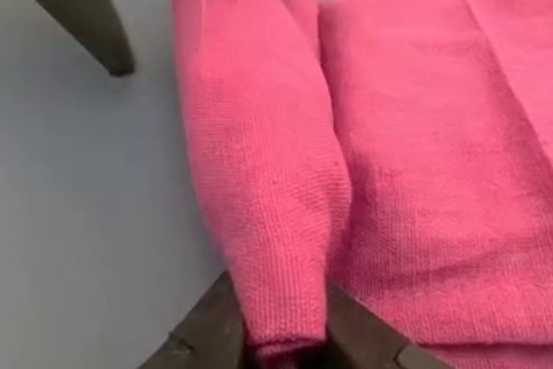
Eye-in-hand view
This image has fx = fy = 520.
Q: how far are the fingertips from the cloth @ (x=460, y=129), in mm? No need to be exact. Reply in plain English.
The gap between the jaw tips and the cloth @ (x=460, y=129) is about 56 mm.
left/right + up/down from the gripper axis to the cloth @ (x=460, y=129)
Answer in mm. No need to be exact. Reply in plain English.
To center the cloth @ (x=460, y=129) on the tool axis, the gripper moves 43 mm to the right and 29 mm up.
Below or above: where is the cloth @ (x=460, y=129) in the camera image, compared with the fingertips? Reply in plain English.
In the camera image, the cloth @ (x=460, y=129) is above the fingertips.
